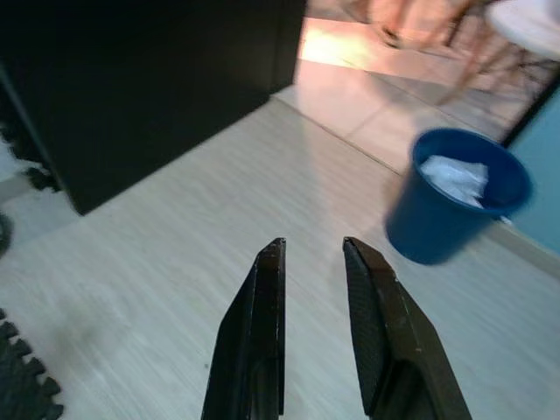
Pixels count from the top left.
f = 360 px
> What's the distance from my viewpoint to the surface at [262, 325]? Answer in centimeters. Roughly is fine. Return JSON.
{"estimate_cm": 7}
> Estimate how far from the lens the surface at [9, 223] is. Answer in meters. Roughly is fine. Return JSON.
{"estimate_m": 0.87}
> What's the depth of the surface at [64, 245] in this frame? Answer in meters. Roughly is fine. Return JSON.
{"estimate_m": 0.86}
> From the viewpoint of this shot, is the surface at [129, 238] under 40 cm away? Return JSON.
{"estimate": false}
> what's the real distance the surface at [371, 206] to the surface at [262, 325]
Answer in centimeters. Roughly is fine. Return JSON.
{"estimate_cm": 104}
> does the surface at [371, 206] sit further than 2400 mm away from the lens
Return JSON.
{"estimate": false}
